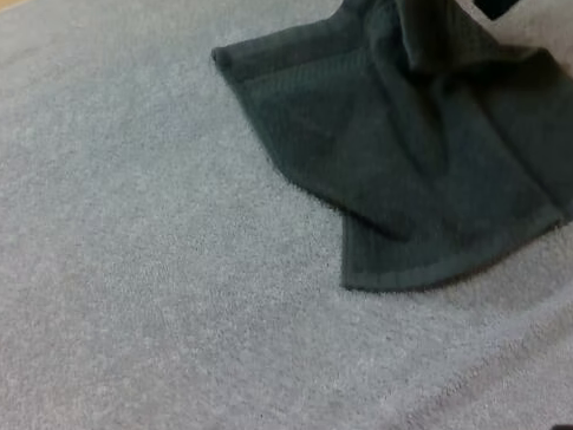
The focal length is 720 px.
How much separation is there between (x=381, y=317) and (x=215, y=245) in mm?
114

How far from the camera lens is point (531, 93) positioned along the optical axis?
51.6cm

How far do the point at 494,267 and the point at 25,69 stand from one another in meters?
0.371

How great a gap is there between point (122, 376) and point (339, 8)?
32.0cm

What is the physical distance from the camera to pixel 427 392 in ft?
1.310

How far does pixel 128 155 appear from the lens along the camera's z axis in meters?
0.505

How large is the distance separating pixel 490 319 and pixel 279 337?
126mm

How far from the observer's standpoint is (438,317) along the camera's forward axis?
424 millimetres

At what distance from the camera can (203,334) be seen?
0.427 metres

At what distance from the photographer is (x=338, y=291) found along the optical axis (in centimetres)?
43.5

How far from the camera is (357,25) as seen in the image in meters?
0.555

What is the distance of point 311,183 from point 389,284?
3.48 inches

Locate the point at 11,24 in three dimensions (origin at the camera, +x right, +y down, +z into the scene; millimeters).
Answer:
(-215, -150, 579)

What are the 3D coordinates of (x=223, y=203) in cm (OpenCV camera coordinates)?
(-4.1, -0.7, 47.6)

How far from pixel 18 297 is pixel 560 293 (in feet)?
1.079

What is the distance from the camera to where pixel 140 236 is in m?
0.468

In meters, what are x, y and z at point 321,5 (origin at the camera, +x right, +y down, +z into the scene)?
(0.029, -0.171, 0.586)

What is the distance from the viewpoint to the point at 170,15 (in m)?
0.578
